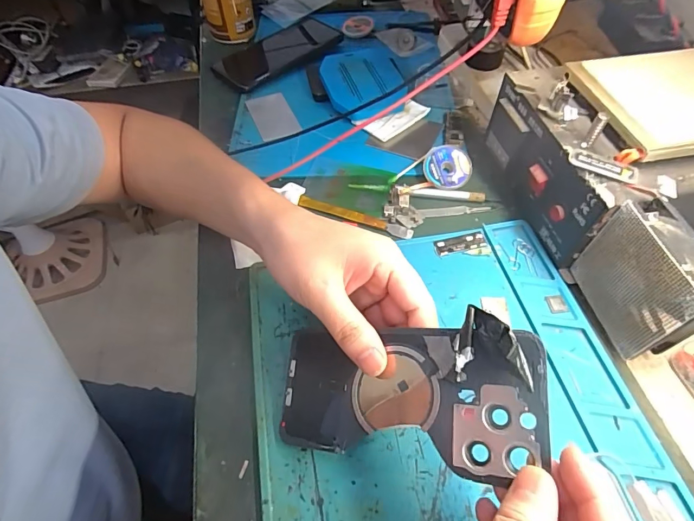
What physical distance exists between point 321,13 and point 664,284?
1.885 feet

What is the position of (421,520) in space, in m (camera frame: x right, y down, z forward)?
(0.044, 0.152, 0.238)

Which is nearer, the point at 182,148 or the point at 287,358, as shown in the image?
the point at 287,358

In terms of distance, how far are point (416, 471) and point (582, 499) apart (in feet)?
0.343

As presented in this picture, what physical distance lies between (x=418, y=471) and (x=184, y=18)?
3.929ft

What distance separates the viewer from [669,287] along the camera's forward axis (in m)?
0.244

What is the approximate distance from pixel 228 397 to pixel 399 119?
0.338 meters

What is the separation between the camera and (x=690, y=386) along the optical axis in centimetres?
28.4

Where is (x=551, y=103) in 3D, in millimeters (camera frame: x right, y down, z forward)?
(162, -124, 322)

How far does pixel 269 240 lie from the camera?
256 mm

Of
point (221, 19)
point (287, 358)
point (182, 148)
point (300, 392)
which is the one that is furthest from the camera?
point (221, 19)

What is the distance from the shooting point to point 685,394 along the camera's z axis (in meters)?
0.284

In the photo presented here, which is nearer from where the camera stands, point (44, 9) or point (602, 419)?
point (602, 419)

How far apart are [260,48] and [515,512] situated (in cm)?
59.0

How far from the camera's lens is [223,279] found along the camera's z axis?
341 mm

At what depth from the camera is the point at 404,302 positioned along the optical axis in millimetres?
242

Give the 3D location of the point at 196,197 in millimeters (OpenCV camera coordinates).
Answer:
(-122, -51, 330)

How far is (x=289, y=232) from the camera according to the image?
25.1cm

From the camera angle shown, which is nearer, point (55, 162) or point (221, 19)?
point (55, 162)

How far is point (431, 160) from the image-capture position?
0.405 meters

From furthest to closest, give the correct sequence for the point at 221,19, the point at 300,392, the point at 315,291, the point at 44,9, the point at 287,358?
the point at 44,9, the point at 221,19, the point at 287,358, the point at 300,392, the point at 315,291

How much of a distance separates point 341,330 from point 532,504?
0.122 m

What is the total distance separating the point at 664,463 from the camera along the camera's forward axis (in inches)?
9.87
